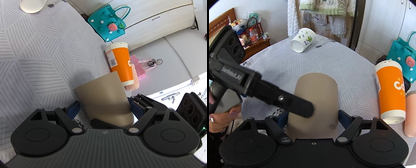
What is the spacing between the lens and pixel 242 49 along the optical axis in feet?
0.458

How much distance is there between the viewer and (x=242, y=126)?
6.3 centimetres

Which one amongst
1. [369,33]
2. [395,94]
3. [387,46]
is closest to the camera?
[395,94]

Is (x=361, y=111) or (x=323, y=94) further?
(x=361, y=111)

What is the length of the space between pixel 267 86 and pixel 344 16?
84.7 cm

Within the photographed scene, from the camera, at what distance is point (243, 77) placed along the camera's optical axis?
5.7 cm

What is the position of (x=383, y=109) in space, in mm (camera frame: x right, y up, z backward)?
(140, -38, -153)

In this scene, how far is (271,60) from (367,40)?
0.845m

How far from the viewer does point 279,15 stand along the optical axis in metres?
0.982

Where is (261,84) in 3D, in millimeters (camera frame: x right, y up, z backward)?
(-41, 5, -69)

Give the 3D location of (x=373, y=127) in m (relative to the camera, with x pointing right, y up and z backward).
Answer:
(0.049, -0.030, -0.063)

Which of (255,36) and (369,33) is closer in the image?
(369,33)

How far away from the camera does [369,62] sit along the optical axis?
0.276 m

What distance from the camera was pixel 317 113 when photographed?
0.100m

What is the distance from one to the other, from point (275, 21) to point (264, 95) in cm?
143.3

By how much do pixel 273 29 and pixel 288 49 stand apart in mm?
1150

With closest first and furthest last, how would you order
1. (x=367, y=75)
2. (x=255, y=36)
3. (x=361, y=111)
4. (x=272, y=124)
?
(x=272, y=124)
(x=361, y=111)
(x=367, y=75)
(x=255, y=36)

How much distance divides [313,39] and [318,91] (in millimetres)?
262

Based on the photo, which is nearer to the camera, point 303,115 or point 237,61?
point 303,115

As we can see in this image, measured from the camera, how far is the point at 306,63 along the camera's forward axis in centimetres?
27.0

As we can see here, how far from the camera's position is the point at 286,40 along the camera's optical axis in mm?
357

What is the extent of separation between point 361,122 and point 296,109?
64mm

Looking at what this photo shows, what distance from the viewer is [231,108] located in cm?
9.2
